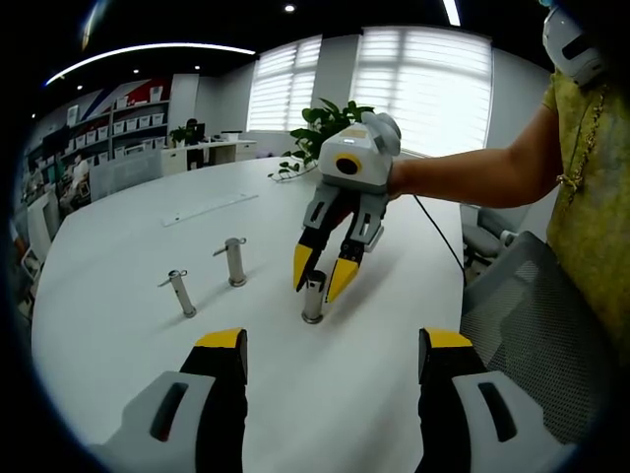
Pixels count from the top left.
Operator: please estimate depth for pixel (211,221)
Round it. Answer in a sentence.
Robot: The distance from the camera to pixel (211,221) is 16 inches.
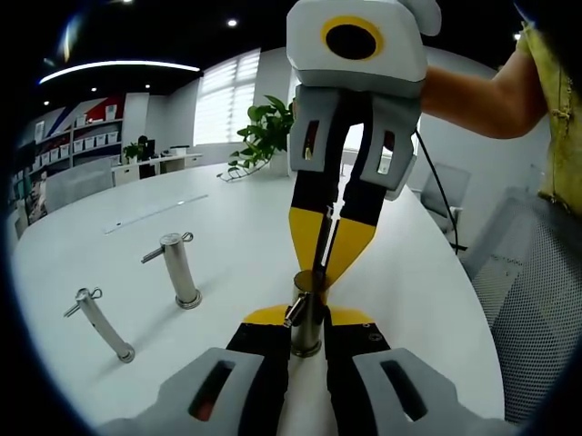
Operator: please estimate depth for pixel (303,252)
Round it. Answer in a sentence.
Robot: The distance from the camera to pixel (303,252) is 4 inches.
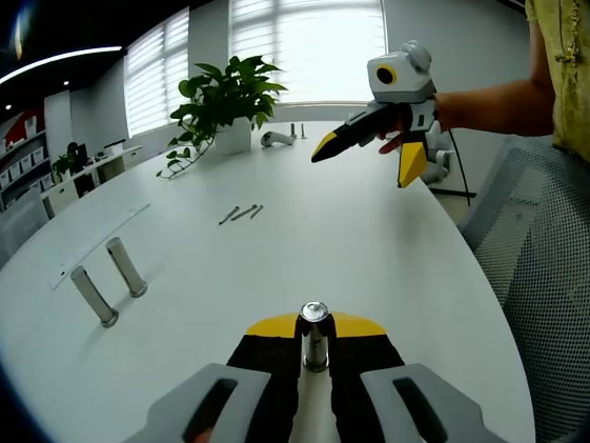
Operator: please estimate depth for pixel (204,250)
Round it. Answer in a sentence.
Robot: The distance from the camera to pixel (204,250) is 10 inches.
